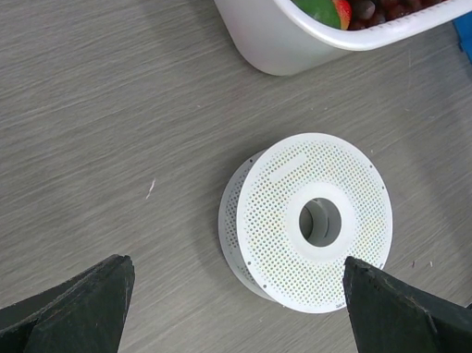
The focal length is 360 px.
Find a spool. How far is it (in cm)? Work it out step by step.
Position in the image: (309, 182)
Endpoints: (244, 285), (367, 159)
Span in the image = √((367 − 244)² + (285 − 159)²) = 176 px
Real span ≈ 20.6 cm
Depth = focal length × real span / span in the image = 360 × 20.6 / 176 = 42.1 cm
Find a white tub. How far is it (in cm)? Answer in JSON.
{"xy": [279, 41], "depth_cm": 35.8}
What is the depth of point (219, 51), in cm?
43.6
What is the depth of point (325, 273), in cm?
39.9
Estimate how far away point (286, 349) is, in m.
0.452
